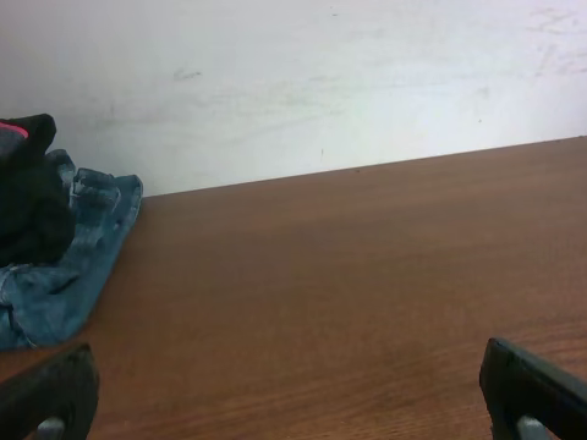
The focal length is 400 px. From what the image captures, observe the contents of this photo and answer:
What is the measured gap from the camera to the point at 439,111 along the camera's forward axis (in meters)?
0.631

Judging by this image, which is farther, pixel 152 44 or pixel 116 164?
pixel 116 164

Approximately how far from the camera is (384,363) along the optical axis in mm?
311

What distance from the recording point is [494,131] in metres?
0.660

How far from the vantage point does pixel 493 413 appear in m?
0.089

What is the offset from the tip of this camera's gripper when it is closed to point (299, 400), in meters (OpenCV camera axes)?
(0.005, 0.098, 0.194)

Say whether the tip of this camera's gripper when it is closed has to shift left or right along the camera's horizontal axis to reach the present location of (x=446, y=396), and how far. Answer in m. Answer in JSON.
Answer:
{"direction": "right", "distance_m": 0.110}

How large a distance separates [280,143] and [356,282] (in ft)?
0.969

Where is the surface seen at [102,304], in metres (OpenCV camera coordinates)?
(-0.196, 0.087, 0.404)

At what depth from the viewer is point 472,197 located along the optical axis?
53.6cm

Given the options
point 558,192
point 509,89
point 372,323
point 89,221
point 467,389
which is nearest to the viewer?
point 467,389

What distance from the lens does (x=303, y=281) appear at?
41.0cm

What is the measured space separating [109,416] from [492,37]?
670mm

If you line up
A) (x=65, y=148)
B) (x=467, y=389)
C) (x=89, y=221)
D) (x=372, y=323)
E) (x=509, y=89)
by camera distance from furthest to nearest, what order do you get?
1. (x=509, y=89)
2. (x=65, y=148)
3. (x=89, y=221)
4. (x=372, y=323)
5. (x=467, y=389)

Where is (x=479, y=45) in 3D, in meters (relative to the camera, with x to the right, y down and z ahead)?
(0.279, -0.260, 0.591)

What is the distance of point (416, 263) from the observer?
420 mm

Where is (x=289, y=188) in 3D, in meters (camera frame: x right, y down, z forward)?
(-0.007, -0.048, 0.612)

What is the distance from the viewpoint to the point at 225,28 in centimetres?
53.1

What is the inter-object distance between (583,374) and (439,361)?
0.328 ft

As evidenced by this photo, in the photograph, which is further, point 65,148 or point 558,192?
point 65,148

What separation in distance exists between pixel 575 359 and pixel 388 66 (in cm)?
44.7

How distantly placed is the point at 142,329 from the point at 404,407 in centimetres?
23.9

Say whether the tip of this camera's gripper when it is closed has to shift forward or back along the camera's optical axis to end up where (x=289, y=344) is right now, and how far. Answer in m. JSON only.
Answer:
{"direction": "forward", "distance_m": 0.242}

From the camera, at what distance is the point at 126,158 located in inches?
23.38

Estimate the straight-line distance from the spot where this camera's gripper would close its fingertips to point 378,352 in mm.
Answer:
248

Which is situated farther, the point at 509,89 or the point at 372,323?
the point at 509,89

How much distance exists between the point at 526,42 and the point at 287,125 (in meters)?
0.383
